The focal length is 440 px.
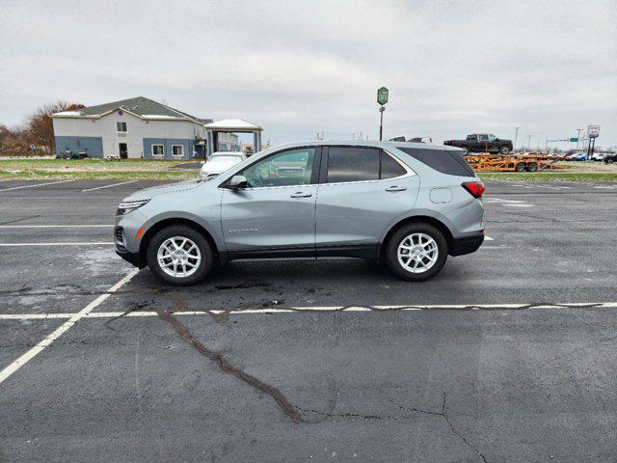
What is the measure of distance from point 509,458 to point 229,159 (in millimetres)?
15064

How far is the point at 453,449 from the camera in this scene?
8.41 ft

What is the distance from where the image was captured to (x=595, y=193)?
17.5 metres

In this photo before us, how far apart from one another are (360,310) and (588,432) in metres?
2.37

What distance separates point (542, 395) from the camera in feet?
10.1

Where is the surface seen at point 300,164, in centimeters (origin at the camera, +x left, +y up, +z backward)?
(10, 84, -553)

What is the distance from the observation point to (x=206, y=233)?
5.46m

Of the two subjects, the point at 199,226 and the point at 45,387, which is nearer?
the point at 45,387

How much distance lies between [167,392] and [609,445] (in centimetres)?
284

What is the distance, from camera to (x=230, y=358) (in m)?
3.64

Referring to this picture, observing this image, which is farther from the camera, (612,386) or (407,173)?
(407,173)

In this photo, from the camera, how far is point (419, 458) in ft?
8.16

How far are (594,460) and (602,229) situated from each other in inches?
341

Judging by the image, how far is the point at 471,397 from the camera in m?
3.08

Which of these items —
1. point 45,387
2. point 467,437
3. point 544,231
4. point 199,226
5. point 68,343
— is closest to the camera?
point 467,437

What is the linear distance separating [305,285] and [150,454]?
10.6 feet

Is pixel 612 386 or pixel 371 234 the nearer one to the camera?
pixel 612 386

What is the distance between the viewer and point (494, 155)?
1362 inches

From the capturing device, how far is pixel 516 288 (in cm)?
547

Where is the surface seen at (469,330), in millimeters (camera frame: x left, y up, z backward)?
(-1544, -945, -4199)

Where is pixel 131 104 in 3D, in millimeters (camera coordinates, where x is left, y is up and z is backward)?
(25908, 18567, -64312)

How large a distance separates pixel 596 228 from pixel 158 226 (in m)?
9.21

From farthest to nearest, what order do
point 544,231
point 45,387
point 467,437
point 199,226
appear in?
point 544,231
point 199,226
point 45,387
point 467,437
